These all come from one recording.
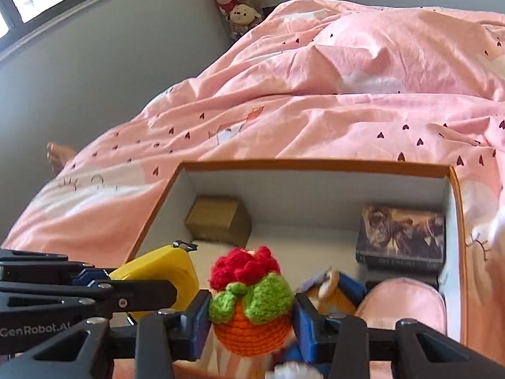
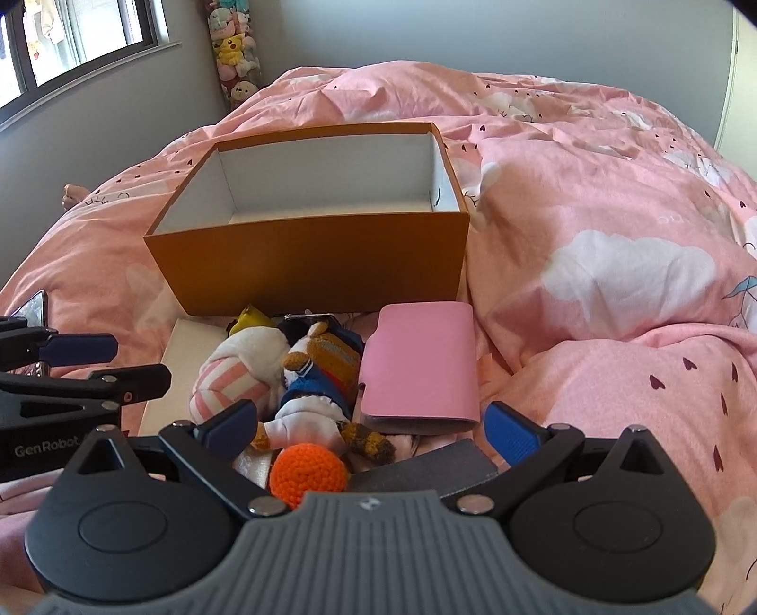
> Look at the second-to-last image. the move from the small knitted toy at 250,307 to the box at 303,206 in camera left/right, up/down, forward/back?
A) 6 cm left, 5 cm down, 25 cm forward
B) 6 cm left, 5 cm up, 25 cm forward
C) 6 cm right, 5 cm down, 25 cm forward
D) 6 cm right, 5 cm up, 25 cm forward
D
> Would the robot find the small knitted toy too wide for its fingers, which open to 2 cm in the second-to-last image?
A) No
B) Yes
B
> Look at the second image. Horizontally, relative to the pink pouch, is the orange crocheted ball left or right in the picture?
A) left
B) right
A
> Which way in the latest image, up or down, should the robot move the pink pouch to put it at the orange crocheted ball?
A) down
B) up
A
